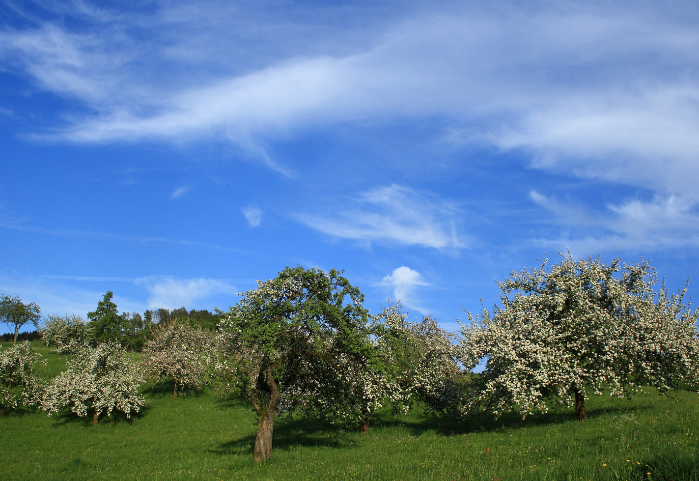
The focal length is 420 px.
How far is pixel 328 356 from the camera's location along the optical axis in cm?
2216

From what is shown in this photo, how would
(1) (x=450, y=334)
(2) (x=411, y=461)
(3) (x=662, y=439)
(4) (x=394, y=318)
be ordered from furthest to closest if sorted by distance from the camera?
(1) (x=450, y=334) → (4) (x=394, y=318) → (2) (x=411, y=461) → (3) (x=662, y=439)

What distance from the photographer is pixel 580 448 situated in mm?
15817

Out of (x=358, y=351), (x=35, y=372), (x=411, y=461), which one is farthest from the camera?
(x=35, y=372)

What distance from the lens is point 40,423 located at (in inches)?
1532

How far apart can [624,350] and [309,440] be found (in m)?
20.5

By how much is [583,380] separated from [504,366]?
4769mm

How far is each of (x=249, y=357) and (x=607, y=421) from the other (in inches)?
749

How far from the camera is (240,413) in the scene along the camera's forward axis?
46522 millimetres

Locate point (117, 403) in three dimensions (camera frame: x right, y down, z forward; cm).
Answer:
(-2372, 1677, 4126)

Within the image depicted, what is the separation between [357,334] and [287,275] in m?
4.82

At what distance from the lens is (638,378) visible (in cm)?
2558

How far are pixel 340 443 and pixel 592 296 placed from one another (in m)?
18.6

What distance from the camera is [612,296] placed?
26.4 m

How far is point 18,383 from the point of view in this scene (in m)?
41.3

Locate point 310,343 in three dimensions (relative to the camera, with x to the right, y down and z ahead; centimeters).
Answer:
(-205, 544, 2169)

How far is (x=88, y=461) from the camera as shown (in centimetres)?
2598

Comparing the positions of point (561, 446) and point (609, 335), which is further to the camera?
point (609, 335)

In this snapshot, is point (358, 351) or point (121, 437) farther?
point (121, 437)

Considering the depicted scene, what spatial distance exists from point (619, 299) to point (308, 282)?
18896 millimetres

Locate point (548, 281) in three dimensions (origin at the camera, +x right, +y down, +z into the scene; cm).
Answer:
(1324, 285, 2850)

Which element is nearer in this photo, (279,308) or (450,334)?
(279,308)

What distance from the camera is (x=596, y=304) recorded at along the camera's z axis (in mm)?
26762
